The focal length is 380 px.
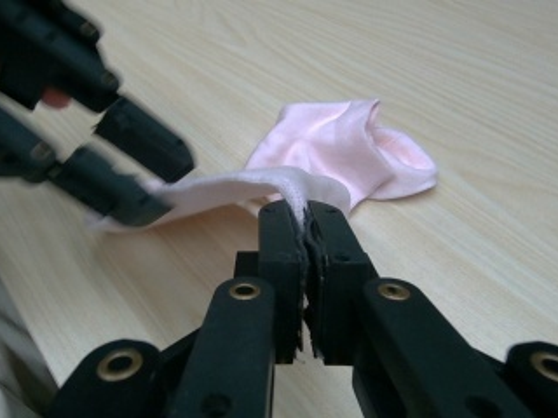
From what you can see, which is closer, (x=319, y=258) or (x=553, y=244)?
(x=319, y=258)

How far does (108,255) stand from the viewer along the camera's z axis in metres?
0.20

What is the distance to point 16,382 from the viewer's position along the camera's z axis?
0.23 m

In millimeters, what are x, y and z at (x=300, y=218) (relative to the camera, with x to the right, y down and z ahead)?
(6, 3, 113)

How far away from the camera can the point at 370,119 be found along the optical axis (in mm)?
225

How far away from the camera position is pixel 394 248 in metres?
0.21

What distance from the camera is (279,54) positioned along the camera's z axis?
0.31 metres

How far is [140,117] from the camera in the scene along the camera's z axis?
0.15 m

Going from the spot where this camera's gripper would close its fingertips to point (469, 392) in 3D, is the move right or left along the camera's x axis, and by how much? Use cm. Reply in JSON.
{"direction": "right", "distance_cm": 2.0}

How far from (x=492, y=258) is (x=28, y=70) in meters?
0.23

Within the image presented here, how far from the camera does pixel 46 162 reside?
120 millimetres

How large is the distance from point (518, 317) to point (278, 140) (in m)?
0.15

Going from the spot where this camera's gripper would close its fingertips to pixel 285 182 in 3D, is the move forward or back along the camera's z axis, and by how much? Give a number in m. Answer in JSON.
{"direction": "forward", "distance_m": 0.020}

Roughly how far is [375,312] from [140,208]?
0.342 feet

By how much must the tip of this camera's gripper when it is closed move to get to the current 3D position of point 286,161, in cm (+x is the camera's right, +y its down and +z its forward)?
(0.0, -3.5, 11.4)

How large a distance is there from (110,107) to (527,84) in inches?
11.75

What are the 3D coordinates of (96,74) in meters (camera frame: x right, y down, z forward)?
(-0.067, -0.050, 0.136)

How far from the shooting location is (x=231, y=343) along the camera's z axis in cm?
5.8

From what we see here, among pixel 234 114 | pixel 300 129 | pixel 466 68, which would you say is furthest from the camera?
pixel 466 68

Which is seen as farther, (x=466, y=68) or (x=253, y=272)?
(x=466, y=68)

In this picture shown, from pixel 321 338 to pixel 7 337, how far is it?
9.65 inches

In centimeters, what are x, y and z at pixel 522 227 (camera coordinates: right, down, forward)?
(13.7, 1.0, 21.8)

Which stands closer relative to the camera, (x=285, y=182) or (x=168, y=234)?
(x=285, y=182)

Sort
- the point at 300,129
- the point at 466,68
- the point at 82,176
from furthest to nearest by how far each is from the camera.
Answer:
the point at 466,68 → the point at 300,129 → the point at 82,176

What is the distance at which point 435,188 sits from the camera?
0.764 ft

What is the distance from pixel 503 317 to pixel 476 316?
12 mm

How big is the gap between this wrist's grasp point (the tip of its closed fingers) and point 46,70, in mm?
109
